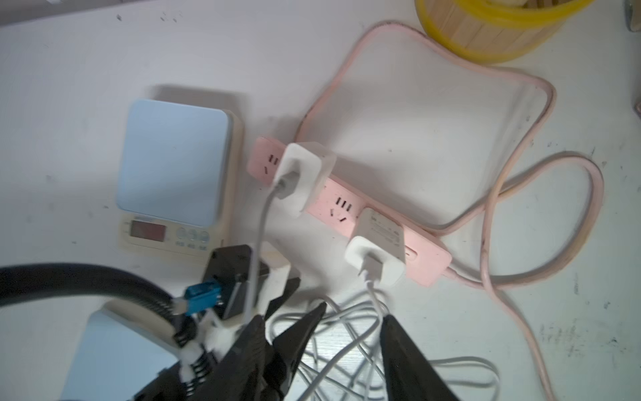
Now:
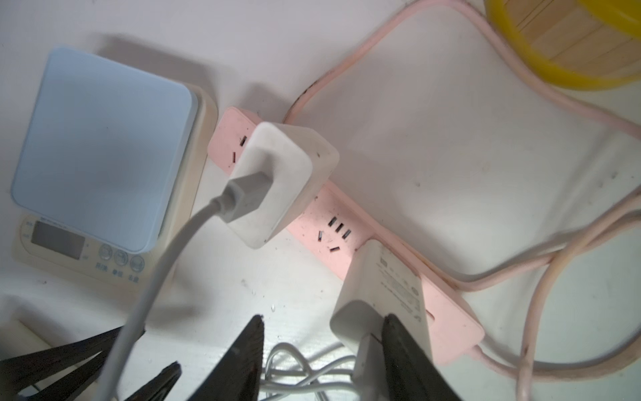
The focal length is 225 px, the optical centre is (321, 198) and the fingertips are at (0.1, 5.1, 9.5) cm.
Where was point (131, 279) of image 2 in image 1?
[201, 248]
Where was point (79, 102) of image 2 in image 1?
[155, 133]
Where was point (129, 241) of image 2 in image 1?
[199, 220]
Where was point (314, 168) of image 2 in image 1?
[322, 163]
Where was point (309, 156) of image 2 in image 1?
[319, 158]
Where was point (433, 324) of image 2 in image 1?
[416, 257]
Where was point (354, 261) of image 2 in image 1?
[356, 224]
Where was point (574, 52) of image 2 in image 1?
[478, 44]
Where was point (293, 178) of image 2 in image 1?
[311, 171]
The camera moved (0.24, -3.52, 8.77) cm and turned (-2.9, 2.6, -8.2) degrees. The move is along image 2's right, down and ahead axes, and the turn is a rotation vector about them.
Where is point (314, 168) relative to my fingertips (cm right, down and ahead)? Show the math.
In image 1: (322, 163)
Lens distortion: small, but non-square pixels can throw off triangulation
Estimated depth ≈ 10.0 cm
Right of the camera = (x − centre x) × depth / focal length = (314 − 321) × 10.0 / 225 = -0.3 cm
Down from the camera = (y − centre y) × depth / focal length = (168 − 198) × 10.0 / 225 = -1.3 cm
Offset = (right, down, depth) − fingertips = (-0.3, -1.3, 10.0) − (0.1, 5.1, 9.5) = (-0.4, -6.4, 0.5) cm
Between the fingers? no
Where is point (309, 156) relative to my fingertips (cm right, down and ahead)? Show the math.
In image 1: (319, 158)
Lens distortion: small, but non-square pixels can throw off triangulation
Estimated depth ≈ 9.8 cm
Right of the camera = (x − centre x) × depth / focal length = (309 − 321) × 9.8 / 225 = -0.5 cm
Down from the camera = (y − centre y) × depth / focal length = (156 − 198) × 9.8 / 225 = -1.8 cm
Offset = (right, down, depth) − fingertips = (-0.5, -1.8, 9.8) − (0.1, 5.1, 9.5) = (-0.6, -6.9, 0.3) cm
Between the fingers? no
